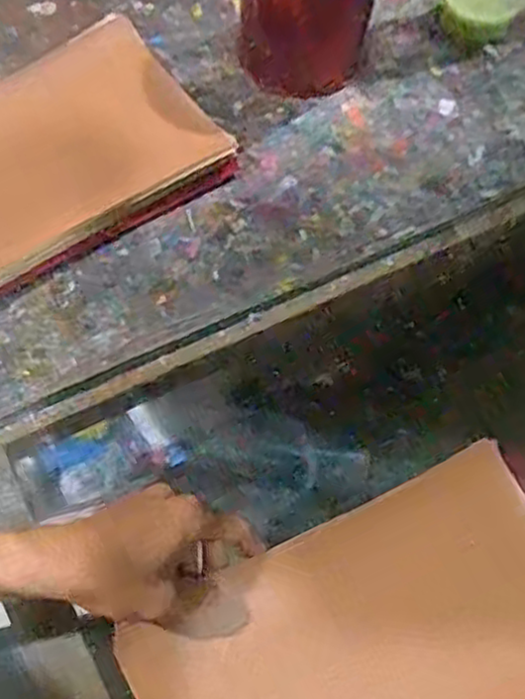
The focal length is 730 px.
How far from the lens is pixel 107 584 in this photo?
36.9cm

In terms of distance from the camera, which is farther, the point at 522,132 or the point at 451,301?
the point at 522,132

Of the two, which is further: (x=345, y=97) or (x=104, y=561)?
(x=345, y=97)

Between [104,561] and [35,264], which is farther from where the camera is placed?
[35,264]

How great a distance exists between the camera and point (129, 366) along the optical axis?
1.747ft

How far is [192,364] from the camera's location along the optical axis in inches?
21.40

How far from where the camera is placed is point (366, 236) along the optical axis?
0.601m

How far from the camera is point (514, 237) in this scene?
616mm

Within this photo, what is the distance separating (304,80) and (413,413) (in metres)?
0.297

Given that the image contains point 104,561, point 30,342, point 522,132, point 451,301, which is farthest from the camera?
point 522,132

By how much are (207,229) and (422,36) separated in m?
0.261

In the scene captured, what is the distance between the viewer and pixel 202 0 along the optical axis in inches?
28.11

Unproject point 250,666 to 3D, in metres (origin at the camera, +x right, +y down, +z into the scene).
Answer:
(-0.006, 0.191, 0.419)

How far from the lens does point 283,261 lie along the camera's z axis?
23.05 inches

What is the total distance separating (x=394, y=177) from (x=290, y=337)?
16.0cm

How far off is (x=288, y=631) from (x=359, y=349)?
0.220 metres

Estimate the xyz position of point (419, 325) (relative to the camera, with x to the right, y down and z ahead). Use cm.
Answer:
(11.3, -1.3, 57.5)

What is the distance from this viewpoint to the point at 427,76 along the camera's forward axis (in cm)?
68.1

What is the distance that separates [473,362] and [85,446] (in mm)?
288

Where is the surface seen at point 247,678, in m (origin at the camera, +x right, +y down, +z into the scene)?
(-0.008, 0.198, 0.417)

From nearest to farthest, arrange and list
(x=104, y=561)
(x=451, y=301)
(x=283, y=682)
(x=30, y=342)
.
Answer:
1. (x=104, y=561)
2. (x=283, y=682)
3. (x=30, y=342)
4. (x=451, y=301)

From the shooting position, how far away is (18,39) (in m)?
0.689

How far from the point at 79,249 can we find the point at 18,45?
0.776 feet
